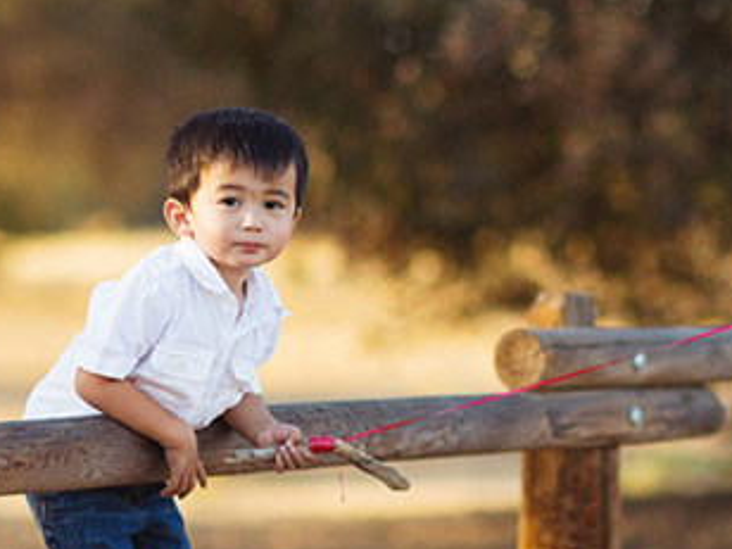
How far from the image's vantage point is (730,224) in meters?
9.56

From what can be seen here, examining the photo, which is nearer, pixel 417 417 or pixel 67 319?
pixel 417 417

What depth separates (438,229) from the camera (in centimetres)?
1034

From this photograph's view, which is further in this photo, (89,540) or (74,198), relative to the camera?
(74,198)

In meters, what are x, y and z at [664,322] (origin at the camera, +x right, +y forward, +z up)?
(1.81, 10.31, -0.29)

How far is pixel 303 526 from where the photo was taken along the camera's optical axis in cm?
1185

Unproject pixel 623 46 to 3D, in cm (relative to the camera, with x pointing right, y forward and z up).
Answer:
(127, 842, 113)

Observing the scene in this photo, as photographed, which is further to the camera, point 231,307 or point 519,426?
point 519,426

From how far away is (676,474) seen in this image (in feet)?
44.5

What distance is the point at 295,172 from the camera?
298cm

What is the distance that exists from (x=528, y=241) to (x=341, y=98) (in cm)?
160

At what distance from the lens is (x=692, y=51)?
346 inches

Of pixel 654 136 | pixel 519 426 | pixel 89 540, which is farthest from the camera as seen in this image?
pixel 654 136

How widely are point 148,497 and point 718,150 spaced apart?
20.6ft

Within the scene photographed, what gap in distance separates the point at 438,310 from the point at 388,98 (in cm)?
221

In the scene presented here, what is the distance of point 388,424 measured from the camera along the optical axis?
3.28 m

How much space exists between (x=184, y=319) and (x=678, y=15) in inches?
247

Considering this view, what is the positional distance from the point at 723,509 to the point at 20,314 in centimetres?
1687

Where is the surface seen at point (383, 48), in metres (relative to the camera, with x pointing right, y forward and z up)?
(0.10, 9.39, 1.23)

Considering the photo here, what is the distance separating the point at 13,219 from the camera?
35167mm

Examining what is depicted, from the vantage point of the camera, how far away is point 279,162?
2941mm

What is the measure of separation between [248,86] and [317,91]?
978 millimetres

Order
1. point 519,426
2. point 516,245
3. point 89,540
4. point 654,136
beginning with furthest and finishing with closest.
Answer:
point 516,245
point 654,136
point 519,426
point 89,540
